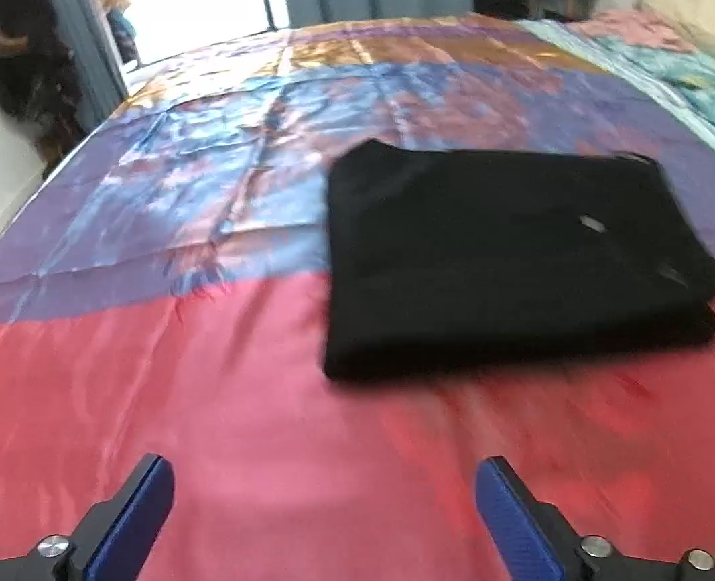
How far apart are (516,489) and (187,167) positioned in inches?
20.42

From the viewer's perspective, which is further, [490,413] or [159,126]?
[159,126]

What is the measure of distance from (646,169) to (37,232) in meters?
0.715

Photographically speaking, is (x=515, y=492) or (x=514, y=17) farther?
(x=514, y=17)

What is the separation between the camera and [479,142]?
1.520ft

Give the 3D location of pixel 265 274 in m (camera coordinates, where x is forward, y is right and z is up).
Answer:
(0.317, -0.071, 0.013)

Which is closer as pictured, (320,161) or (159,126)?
(320,161)

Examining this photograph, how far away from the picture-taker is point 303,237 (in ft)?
1.137

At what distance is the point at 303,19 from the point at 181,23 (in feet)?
4.548

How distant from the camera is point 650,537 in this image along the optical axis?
140mm

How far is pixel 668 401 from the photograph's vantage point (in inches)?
7.72

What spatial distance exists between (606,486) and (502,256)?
6.30 inches

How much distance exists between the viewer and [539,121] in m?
0.518

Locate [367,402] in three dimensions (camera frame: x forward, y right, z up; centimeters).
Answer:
(22.5, 0.6, -6.2)

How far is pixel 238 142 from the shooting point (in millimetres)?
517

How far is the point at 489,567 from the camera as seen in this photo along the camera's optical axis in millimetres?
148

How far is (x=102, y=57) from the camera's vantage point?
176.5 centimetres

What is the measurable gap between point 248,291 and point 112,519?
9.61 inches

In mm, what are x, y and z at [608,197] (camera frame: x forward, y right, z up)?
(280, 201, 80)

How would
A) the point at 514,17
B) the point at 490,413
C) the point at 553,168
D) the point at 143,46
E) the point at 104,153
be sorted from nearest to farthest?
the point at 490,413 < the point at 553,168 < the point at 104,153 < the point at 514,17 < the point at 143,46

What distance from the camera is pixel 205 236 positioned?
366 mm

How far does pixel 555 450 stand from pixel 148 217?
1.429 feet

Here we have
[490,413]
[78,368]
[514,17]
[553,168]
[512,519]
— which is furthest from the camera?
[514,17]
